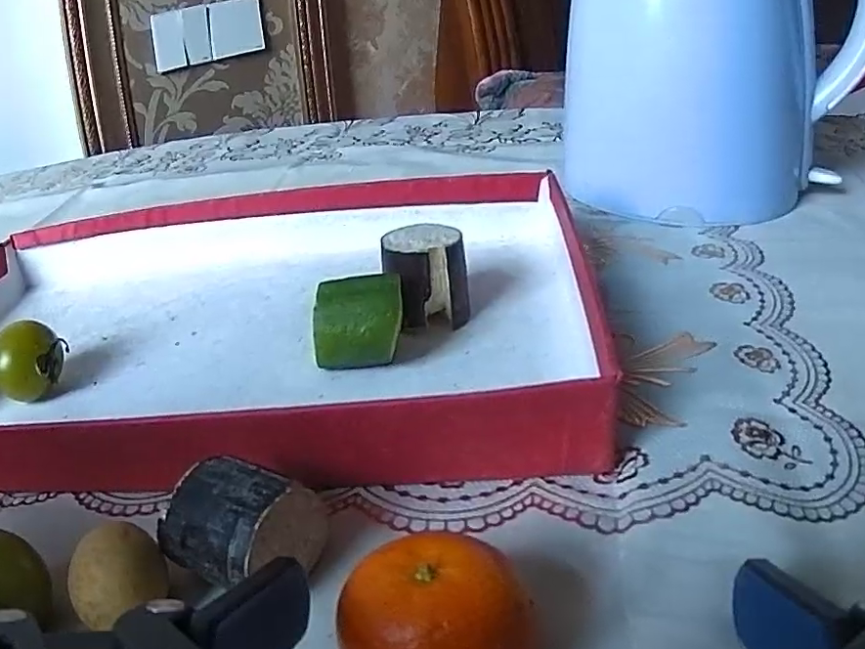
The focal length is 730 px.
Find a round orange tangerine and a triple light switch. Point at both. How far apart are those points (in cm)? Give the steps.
Round orange tangerine: at (434, 627), depth ≈ 13.5 cm
Triple light switch: at (207, 33), depth ≈ 93.5 cm
Gap across the image ≈ 73.6 cm
Depth gap = 93.5 - 13.5 = 80.0 cm
Distance = sqrt(gap across the image^2 + depth gap^2) = sqrt(73.6^2 + 80.0^2) = 108.7 cm
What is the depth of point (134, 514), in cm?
20.8
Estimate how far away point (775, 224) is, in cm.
39.9
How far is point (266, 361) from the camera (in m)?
0.281
